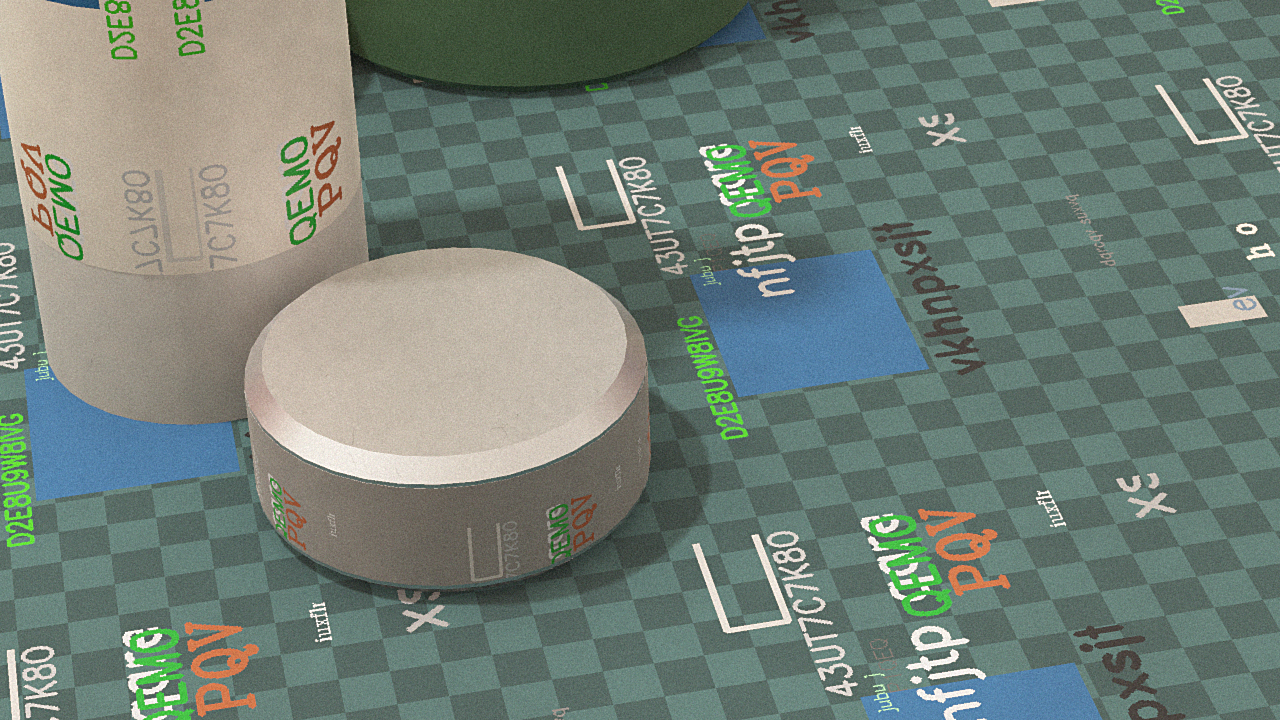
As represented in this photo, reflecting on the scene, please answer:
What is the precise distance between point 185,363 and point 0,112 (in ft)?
0.508

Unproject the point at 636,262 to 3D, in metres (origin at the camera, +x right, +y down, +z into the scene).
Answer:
(-0.001, -0.023, 0.782)

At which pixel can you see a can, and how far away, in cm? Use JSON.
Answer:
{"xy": [449, 419], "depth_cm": 67.2}

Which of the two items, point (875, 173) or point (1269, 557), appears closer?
point (1269, 557)

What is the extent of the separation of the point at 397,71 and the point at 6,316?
0.136 metres

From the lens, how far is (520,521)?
2.200 feet

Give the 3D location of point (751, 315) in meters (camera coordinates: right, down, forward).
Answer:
(0.026, -0.010, 0.762)

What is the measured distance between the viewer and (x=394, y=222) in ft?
2.623

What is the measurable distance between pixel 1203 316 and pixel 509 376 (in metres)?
0.173

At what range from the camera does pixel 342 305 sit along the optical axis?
0.708 meters

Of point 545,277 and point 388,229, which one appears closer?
point 545,277

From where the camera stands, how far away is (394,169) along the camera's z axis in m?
0.820

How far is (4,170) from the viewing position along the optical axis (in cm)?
82.5

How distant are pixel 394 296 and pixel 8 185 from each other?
0.505 feet

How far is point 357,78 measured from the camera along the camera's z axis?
2.813ft

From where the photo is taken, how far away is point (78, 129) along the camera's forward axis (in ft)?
2.276

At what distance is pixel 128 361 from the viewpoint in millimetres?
726
